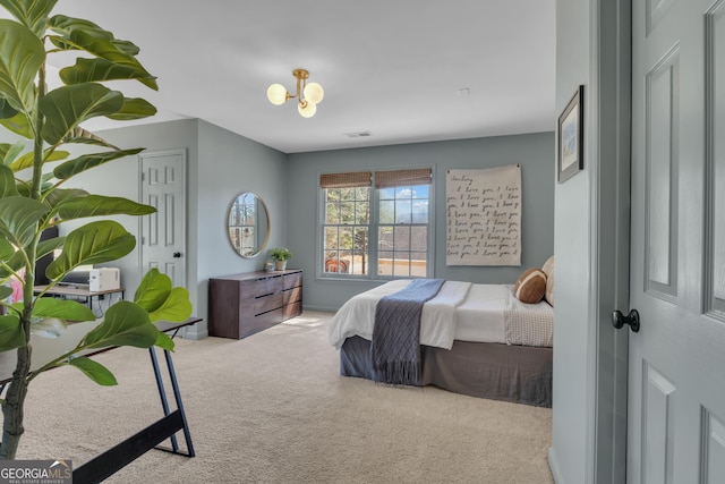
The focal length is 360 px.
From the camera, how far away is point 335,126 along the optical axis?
173 inches

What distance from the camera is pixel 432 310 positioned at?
2.79 metres

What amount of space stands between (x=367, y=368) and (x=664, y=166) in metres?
2.52

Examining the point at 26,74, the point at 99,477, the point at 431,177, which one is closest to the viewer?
the point at 26,74

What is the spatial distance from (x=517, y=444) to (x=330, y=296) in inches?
150

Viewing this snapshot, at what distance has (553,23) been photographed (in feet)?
7.44

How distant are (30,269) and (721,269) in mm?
1336

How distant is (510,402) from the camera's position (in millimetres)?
2602

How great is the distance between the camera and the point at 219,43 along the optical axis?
254 cm

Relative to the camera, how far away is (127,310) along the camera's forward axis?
624 millimetres

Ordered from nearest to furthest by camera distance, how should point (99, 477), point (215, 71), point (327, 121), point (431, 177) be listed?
1. point (99, 477)
2. point (215, 71)
3. point (327, 121)
4. point (431, 177)

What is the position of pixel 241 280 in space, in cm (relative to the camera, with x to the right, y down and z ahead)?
(-142, 45, 418)

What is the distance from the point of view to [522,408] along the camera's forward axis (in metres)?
2.51

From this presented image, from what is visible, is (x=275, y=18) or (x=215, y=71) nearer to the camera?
(x=275, y=18)

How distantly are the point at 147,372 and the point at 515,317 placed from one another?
3.06 m

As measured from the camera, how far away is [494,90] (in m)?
3.30

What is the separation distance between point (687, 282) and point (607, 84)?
695 mm

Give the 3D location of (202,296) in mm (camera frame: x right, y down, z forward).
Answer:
(-1887, 640, 4191)

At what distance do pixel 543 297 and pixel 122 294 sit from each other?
4.86 m

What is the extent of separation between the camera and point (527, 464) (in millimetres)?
1877

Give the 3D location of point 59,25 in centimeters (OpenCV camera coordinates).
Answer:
(-57, -41, 67)

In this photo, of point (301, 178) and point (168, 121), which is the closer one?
point (168, 121)

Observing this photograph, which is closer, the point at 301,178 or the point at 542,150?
the point at 542,150
